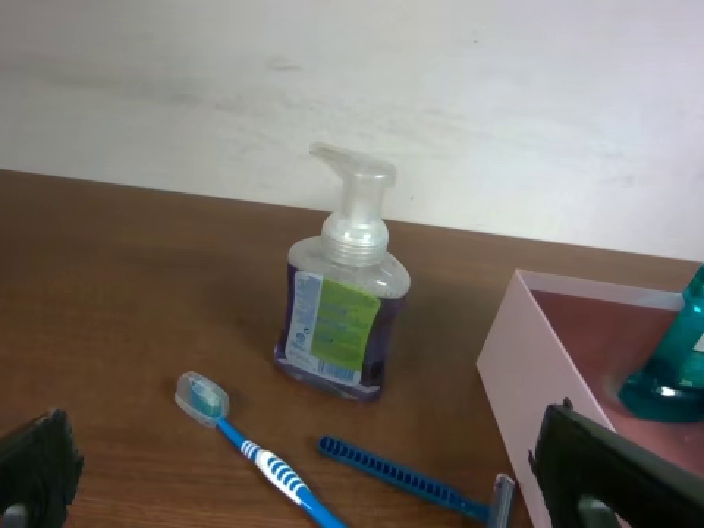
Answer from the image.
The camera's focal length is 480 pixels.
<question>What depth would a depth sensor at the camera report for the point at 455,266? Reply in plain English.</question>
<answer>55.3 centimetres or so.</answer>
<question>Tell me which of the point at 57,301 and the point at 52,52 sits nearer to the lens. Reply in plain English.</question>
<answer>Going with the point at 57,301.</answer>
<question>Which is nearer in depth, the point at 615,326 or the point at 426,121? Reply in plain English.</question>
<answer>The point at 615,326 is closest.</answer>
<question>Find the depth of the point at 261,194. Reply in plain English.</question>
<answer>62.3 centimetres or so.</answer>
<question>Camera-to-point at 15,132 range? Reply in plain English.</question>
<answer>56.6 centimetres.</answer>
<question>Not the pixel distance, the real one: how far is the point at 57,301 from the point at 426,121? Reply in plain English.</question>
<answer>Straight line: 44.6 centimetres.</answer>
